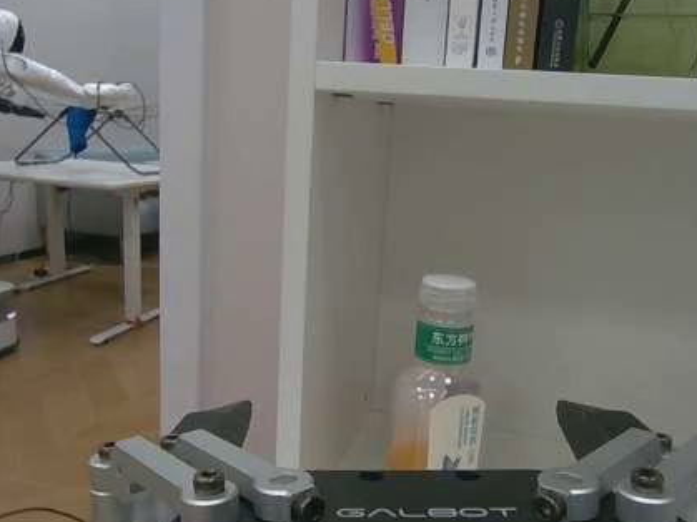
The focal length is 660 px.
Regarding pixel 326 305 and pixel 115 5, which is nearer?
pixel 326 305

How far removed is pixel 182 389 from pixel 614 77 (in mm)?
597

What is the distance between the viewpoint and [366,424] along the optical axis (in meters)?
0.684

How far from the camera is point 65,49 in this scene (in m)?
4.584

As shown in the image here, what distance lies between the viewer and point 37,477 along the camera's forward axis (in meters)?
1.905

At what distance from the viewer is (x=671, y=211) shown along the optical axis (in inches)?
23.50

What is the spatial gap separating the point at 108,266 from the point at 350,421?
4.003 metres

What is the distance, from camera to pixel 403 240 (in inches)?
26.45

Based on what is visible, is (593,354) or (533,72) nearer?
(533,72)

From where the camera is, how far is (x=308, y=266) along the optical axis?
456 mm

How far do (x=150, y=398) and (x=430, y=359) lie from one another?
2.178 m

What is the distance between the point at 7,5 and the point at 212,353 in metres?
4.214

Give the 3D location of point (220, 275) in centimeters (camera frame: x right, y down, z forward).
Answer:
(-14.6, 1.6, 75.2)

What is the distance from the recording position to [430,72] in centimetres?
41.2

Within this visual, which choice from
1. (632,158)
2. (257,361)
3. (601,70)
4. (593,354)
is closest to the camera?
(601,70)

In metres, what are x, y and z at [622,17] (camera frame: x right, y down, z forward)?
(0.201, -0.178, 0.470)

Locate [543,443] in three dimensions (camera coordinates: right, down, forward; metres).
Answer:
(0.199, 0.186, 0.657)

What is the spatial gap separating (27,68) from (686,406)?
112.46 inches

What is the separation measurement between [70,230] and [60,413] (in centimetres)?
250.6

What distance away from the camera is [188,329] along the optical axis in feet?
2.506

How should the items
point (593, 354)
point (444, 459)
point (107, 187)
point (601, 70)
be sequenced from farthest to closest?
point (107, 187) > point (593, 354) > point (601, 70) > point (444, 459)

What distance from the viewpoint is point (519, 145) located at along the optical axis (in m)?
0.623

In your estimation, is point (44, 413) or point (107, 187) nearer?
point (44, 413)
